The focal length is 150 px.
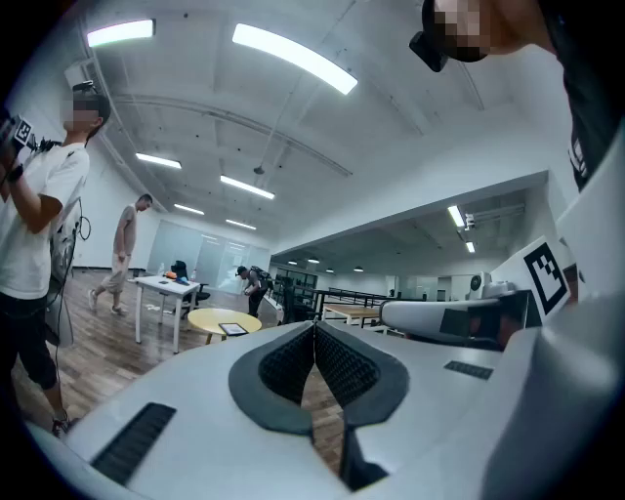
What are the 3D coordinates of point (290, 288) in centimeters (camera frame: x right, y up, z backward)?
(-35.0, -57.4, -207.6)

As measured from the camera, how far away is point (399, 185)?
179.1cm

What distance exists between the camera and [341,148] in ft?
7.925

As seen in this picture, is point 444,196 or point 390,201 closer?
point 444,196

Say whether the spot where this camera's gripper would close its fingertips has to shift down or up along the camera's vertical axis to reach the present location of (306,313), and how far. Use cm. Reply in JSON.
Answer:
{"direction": "down", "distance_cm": 90.9}

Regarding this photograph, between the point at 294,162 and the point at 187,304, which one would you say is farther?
the point at 294,162

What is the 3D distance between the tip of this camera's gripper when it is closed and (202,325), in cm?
116.6

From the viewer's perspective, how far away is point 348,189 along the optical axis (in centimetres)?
285.2

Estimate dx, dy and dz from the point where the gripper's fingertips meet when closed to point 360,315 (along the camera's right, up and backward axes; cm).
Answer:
(77.5, -108.5, -220.6)

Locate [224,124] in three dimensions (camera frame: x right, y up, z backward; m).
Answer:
(-1.803, 2.487, -2.130)

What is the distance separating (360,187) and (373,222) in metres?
0.834

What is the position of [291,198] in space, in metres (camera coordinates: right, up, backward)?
(-0.785, 1.707, -4.802)

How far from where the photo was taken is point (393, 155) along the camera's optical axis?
1.967 m

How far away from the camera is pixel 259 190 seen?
301.8 cm

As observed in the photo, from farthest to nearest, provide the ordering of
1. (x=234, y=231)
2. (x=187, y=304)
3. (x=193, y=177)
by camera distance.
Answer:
(x=234, y=231) > (x=193, y=177) > (x=187, y=304)

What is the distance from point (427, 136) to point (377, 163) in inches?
36.89

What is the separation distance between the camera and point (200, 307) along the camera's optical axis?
119.41 inches

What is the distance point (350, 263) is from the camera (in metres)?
7.530

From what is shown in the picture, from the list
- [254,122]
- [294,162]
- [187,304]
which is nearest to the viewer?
[254,122]

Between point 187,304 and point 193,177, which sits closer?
point 187,304

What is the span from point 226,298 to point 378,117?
6421mm

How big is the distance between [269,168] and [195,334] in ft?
12.780

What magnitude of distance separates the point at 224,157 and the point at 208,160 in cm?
60.7

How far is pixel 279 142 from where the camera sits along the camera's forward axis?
2.351m

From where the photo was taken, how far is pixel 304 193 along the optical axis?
4.402 m

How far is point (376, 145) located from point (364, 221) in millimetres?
1426

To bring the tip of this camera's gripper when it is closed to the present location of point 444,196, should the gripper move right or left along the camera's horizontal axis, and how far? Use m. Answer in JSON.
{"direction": "right", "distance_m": 1.385}
